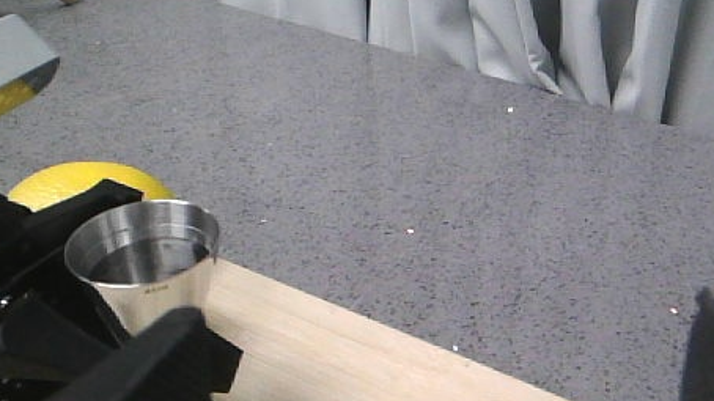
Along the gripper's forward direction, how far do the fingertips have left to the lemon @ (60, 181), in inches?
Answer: Around 10.0 in to go.
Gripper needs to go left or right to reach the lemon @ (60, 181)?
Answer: Easy: left.
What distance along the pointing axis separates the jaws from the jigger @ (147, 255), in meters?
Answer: 0.139 m along the approach axis.
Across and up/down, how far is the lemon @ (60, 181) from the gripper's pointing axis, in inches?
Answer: The sideways and vertical offset from the gripper's axis to the lemon @ (60, 181) is 7.6 in to the left and 3.1 in down.
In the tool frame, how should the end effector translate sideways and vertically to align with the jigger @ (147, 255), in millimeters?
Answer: Aligning the claw with the jigger @ (147, 255) in the tool frame takes 106 mm to the left and 57 mm down.
